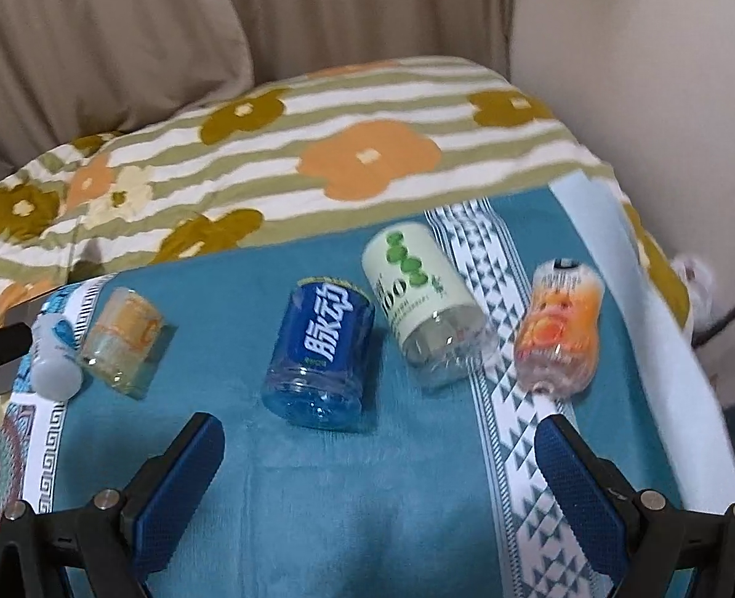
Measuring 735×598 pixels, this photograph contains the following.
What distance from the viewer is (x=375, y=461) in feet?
0.76

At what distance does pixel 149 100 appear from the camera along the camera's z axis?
44.24 inches

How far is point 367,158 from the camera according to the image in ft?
2.42

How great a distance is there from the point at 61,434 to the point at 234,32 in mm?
1134

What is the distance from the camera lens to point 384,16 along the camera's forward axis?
40.83 inches

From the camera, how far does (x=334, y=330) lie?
230 mm

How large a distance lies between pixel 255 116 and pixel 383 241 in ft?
2.77

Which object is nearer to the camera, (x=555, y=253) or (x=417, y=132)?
(x=555, y=253)

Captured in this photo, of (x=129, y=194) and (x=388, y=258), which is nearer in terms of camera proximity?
(x=388, y=258)

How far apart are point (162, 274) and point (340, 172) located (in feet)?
1.47

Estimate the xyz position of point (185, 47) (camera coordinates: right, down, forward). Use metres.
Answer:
(-0.610, -0.842, 0.962)

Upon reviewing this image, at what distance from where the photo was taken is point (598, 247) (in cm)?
29.4

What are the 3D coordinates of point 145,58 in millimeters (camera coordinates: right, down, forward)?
(-776, -843, 966)

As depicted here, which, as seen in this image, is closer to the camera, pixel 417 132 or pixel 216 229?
pixel 216 229

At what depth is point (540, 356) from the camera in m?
0.21

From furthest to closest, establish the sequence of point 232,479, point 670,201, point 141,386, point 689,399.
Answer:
point 670,201
point 141,386
point 232,479
point 689,399

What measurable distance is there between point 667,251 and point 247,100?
1.17 meters

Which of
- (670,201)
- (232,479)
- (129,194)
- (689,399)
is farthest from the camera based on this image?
(129,194)

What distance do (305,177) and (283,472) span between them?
2.025ft

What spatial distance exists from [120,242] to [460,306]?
834mm

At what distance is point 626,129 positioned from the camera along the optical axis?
0.67 m

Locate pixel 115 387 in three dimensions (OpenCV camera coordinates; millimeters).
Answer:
(-225, 76, 280)

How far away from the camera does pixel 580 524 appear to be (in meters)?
0.07
